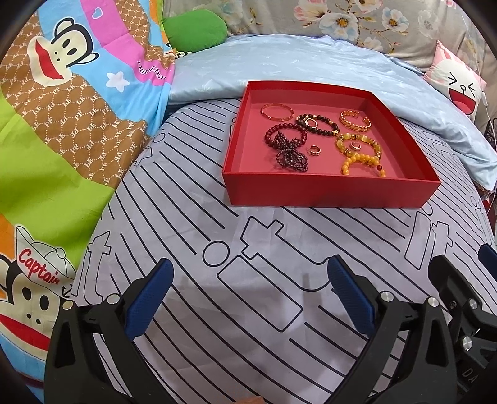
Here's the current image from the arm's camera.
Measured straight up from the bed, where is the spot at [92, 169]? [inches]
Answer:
0.8
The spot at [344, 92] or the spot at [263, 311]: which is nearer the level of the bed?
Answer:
spot at [263, 311]
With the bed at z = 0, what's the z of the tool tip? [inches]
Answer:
1.5
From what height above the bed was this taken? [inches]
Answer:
6.4
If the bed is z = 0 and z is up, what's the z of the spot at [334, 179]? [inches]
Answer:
1.8
